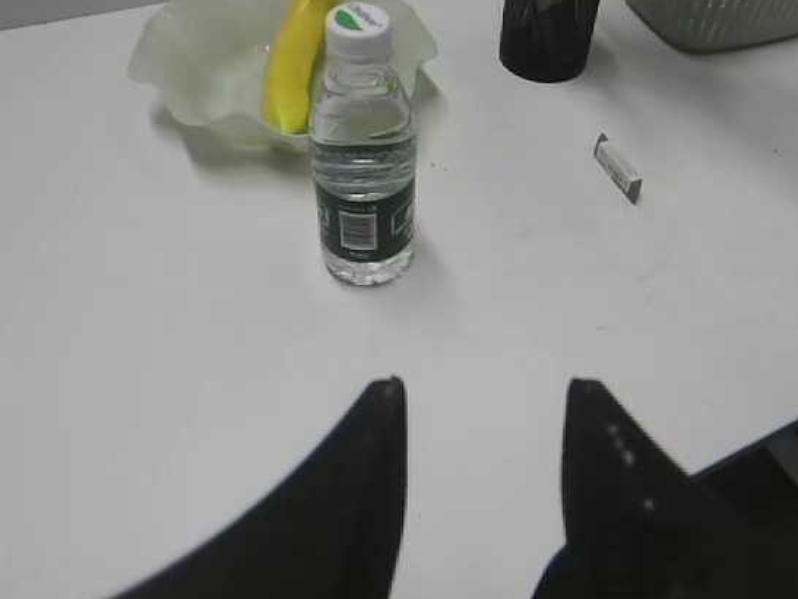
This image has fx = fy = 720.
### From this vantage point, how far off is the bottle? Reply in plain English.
36.8 cm, roughly.

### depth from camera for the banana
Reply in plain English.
About 54.3 cm from the camera.

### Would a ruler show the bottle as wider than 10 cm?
No

